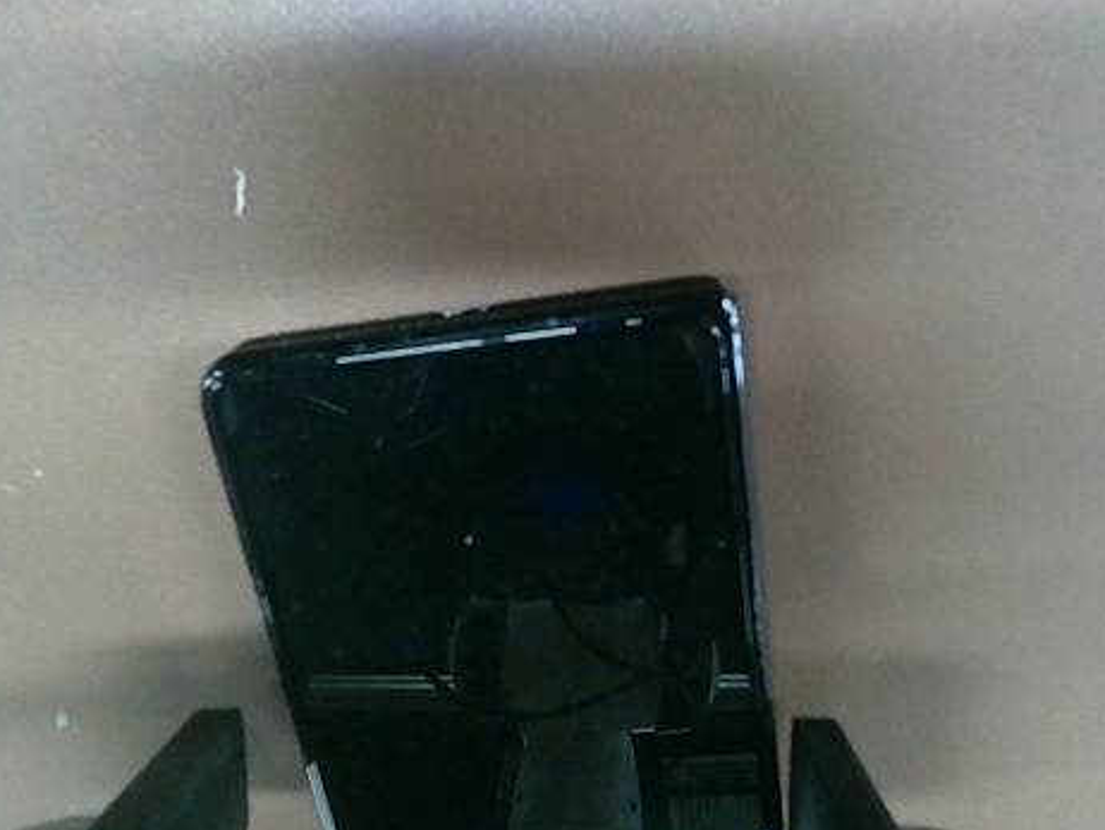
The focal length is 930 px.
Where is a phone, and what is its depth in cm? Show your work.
Pixel: (493, 503)
Endpoints: (279, 661), (762, 620)
Size in the image = sqrt((762 - 279)^2 + (661 - 620)^2) = 485 px
Real size: about 7.1 cm
Depth = focal length * real size / size in the image = 930 * 7.1 / 485 = 13.6 cm
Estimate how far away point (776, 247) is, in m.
0.124
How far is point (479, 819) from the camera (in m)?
0.143
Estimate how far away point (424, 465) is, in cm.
12.5
